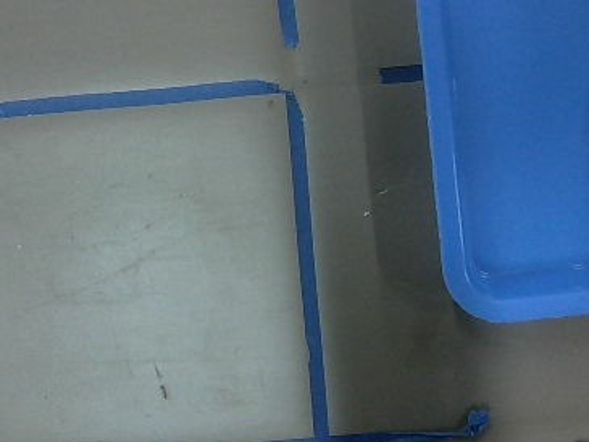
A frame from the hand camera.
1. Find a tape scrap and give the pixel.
x=473, y=420
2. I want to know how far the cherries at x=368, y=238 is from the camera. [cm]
This photo doesn't show any cherries.
